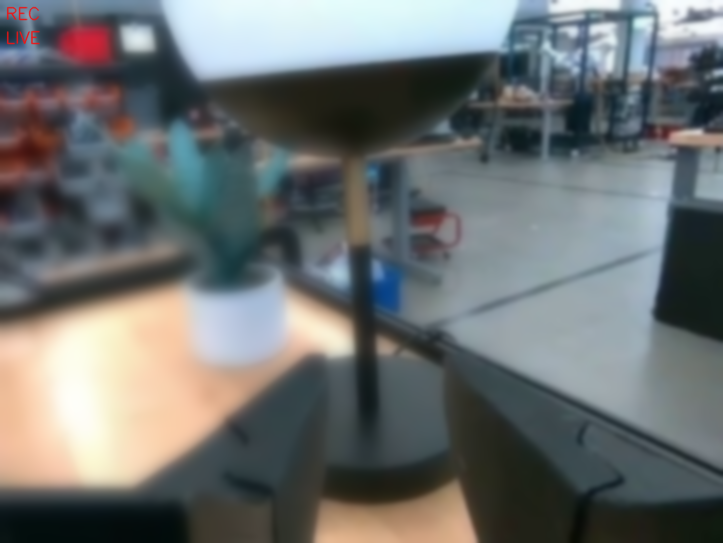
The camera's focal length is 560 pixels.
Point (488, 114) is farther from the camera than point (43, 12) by 2306 mm.
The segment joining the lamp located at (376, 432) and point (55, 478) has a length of 222 mm.
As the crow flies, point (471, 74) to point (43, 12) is 4661 mm.
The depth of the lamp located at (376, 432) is 364 mm.
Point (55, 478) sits 363 mm from the camera.
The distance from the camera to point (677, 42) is 5198 mm.
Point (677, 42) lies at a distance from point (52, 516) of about 6269 mm.
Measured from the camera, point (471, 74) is 279 mm away.
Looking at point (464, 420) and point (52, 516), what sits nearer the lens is point (52, 516).
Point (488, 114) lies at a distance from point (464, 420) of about 6486 mm.
